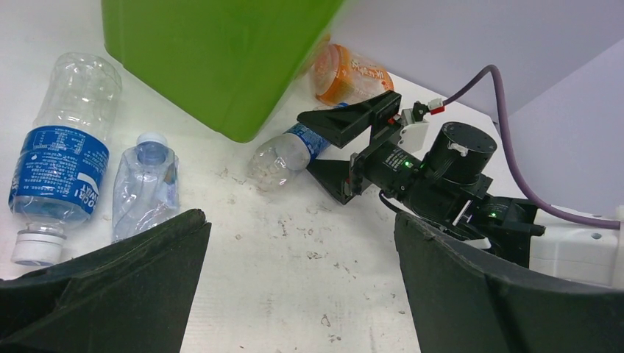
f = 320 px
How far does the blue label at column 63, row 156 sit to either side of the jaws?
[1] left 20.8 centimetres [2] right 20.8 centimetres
[1]

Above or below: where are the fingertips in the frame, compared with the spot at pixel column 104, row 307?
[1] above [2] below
[1]

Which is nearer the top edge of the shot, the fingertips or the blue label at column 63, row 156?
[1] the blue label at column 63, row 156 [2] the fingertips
[1]

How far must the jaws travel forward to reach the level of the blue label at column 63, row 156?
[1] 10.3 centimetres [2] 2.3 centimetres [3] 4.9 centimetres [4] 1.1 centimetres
[1]

